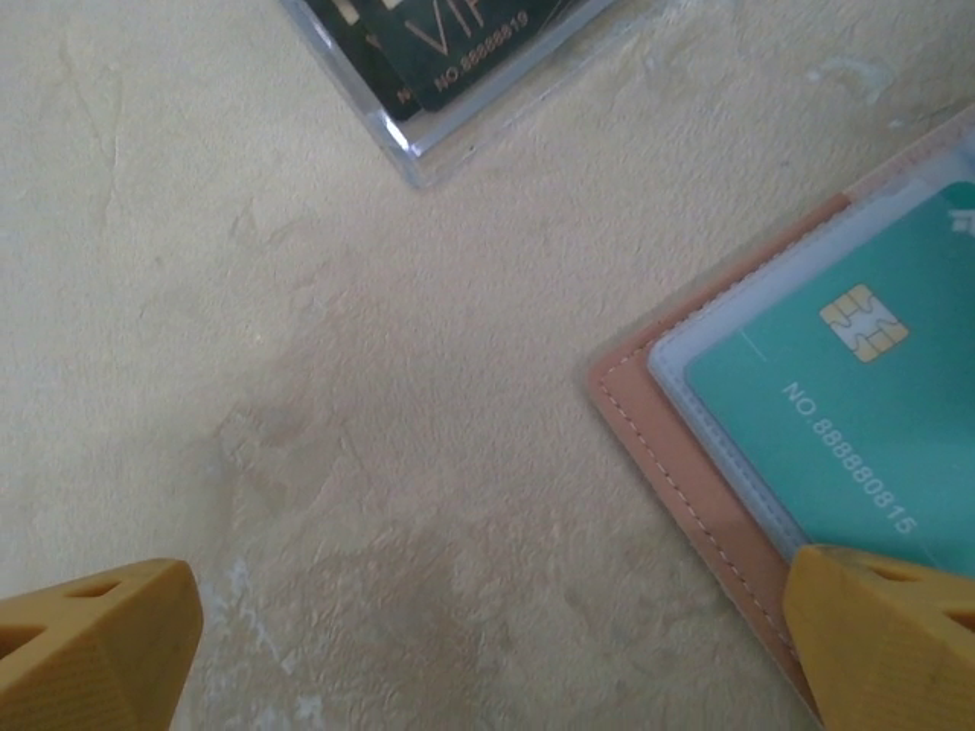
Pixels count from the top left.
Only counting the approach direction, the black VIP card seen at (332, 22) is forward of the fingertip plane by 6.9 cm.
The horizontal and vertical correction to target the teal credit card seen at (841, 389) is 5.7 cm to the right and 2.6 cm up.
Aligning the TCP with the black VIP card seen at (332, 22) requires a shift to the left.
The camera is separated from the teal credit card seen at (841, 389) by 9.5 cm.
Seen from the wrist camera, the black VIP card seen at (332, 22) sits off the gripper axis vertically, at 8.1 cm up.
